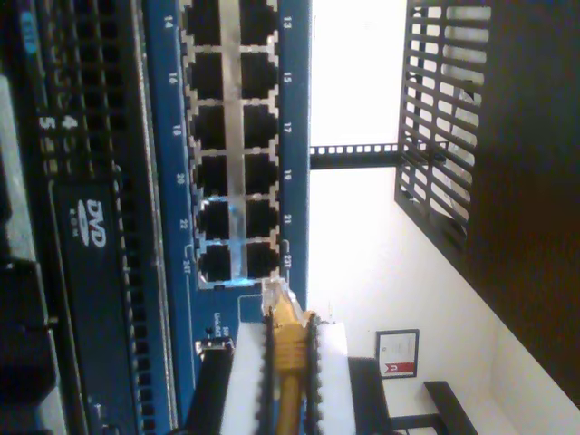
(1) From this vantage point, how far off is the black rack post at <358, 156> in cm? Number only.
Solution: 87.9
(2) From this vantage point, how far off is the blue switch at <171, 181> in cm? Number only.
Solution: 15.8
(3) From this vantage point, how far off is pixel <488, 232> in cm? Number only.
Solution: 37.5
